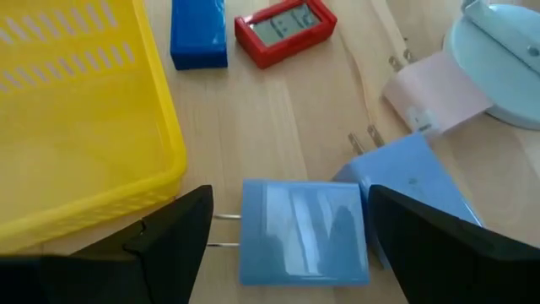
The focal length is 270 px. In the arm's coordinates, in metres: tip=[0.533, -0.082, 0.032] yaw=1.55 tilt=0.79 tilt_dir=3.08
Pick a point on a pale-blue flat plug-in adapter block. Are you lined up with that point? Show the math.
Pale-blue flat plug-in adapter block: at (305, 230)
Spot straight below the gripper: (291, 206)
Error right in the image: about 0.005 m
Error up in the image: about -0.010 m
Image right, in the arm's axes = (cos(yaw), sin(yaw)) = (cos(1.55), sin(1.55)) = (0.021, 1.000)
Image up, in the arm's axes = (-sin(yaw), cos(yaw)) = (-1.000, 0.021)
Move = error right * image right + error up * image up = 0.005 * (0.021, 1.000) + (-0.010) * (-1.000, 0.021) = (0.010, 0.005) m
Goal = tip + move = (0.533, -0.082) + (0.010, 0.005) = (0.543, -0.077) m
Distance to move = sqrt(0.010^2 + 0.005^2) = 0.011 m
Lined up (within 0.02 m)? 0.011 < 0.02, so yes
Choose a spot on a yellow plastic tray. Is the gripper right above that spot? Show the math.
Yellow plastic tray: at (75, 110)
Spot straight below the gripper: (291, 206)
Error right in the image: about -0.127 m
Error up in the image: about 0.061 m
Image right, in the arm's axes = (cos(yaw), sin(yaw)) = (cos(1.55), sin(1.55)) = (0.021, 1.000)
Image up, in the arm's axes = (-sin(yaw), cos(yaw)) = (-1.000, 0.021)
Move = error right * image right + error up * image up = -0.127 * (0.021, 1.000) + 0.061 * (-1.000, 0.021) = (-0.064, -0.126) m
Goal = tip + move = (0.533, -0.082) + (-0.064, -0.126) = (0.469, -0.208) m
Distance to move = sqrt((-0.064)^2 + (-0.126)^2) = 0.141 m
Lined up (within 0.02 m)? 0.141 >= 0.02, so no
